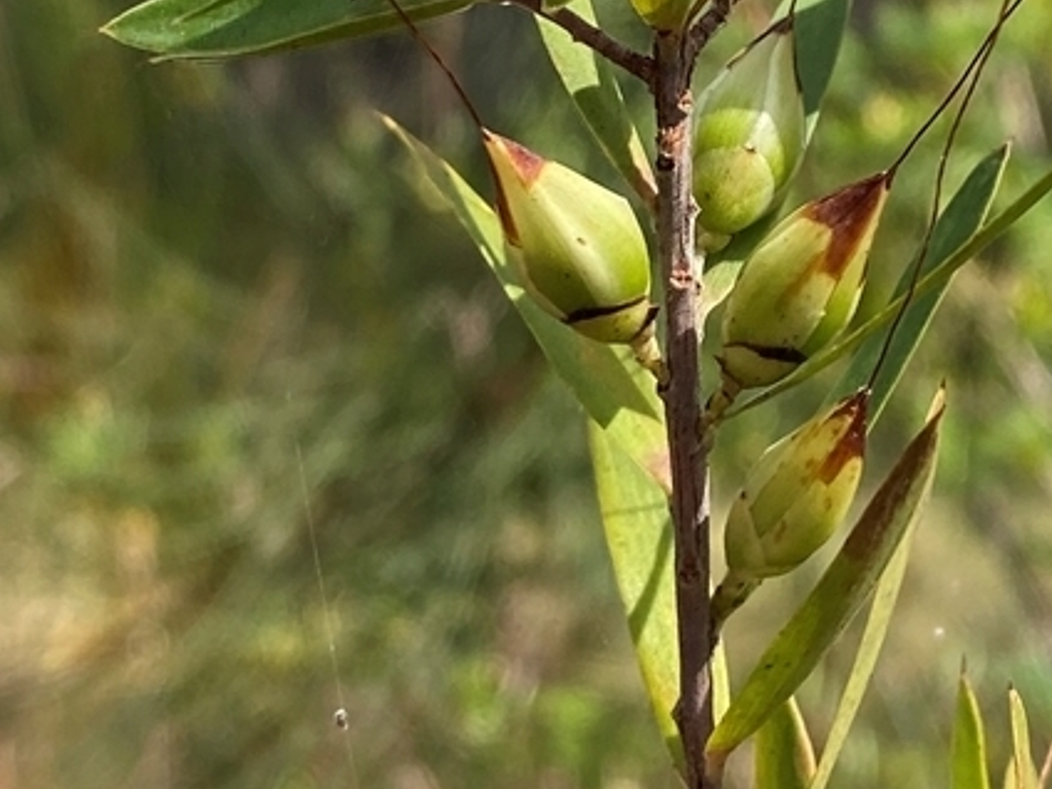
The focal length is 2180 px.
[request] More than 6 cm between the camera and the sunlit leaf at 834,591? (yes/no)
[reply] Yes.
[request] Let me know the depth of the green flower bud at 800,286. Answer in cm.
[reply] 13.9 cm.
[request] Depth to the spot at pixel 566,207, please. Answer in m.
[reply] 0.139 m.
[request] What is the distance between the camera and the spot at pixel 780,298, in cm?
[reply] 13.9 cm.
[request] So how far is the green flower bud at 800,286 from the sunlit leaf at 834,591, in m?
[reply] 0.020 m.
